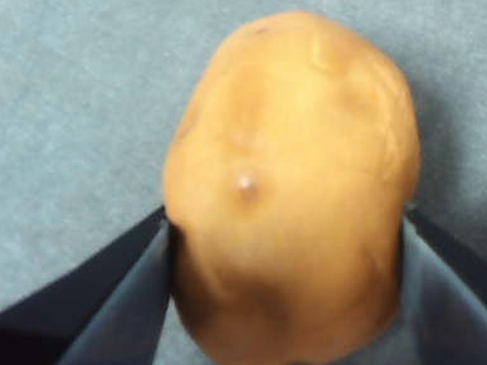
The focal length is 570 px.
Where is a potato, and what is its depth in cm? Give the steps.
Position in the image: (292, 161)
Endpoints: (164, 174), (402, 211)
Size in pixels = sqrt((402 - 164)^2 + (211 - 174)^2) = 241 px
True size ≈ 5.1 cm
Depth = focal length * true size / size in pixels = 570 * 5.1 / 241 = 12.1 cm
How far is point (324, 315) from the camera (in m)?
0.109
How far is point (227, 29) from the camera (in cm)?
21.6
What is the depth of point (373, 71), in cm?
12.8
